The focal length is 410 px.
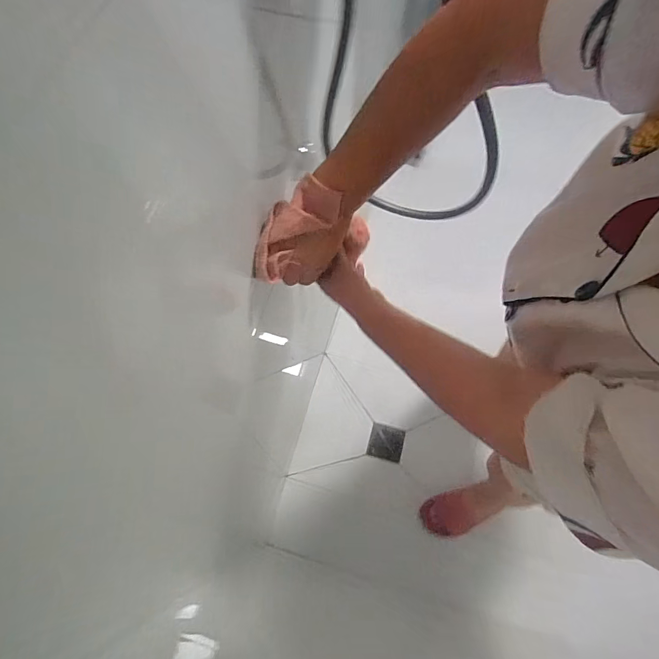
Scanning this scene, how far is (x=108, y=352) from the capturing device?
111.4 centimetres

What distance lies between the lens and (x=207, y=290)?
1.213 m

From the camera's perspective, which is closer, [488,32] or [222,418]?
[488,32]

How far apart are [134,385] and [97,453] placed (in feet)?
0.643

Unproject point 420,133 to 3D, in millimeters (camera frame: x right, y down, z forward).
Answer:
(85, -184, 384)

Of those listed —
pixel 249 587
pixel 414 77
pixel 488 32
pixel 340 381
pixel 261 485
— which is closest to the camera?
pixel 488 32

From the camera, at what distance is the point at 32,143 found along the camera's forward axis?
79.5 cm

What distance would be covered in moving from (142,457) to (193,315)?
41.6 cm

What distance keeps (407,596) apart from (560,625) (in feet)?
1.233

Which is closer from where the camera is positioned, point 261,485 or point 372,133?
point 372,133

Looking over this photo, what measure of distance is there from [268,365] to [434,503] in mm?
624

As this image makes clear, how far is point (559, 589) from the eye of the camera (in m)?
1.072

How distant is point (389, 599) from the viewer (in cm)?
104.1

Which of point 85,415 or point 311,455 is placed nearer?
point 85,415

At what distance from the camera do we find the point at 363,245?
0.543 m

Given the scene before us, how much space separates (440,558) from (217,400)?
773 millimetres

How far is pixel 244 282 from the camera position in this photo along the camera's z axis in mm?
1237

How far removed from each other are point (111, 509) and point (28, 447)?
24.2cm

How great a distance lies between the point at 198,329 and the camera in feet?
4.049

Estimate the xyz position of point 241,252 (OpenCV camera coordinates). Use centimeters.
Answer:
(-25.7, -22.5, 119.6)

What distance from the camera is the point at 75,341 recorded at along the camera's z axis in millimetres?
1064

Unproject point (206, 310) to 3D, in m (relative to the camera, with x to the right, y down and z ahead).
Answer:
(-0.371, -0.059, 1.232)

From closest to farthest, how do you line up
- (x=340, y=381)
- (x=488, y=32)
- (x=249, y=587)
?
(x=488, y=32)
(x=249, y=587)
(x=340, y=381)
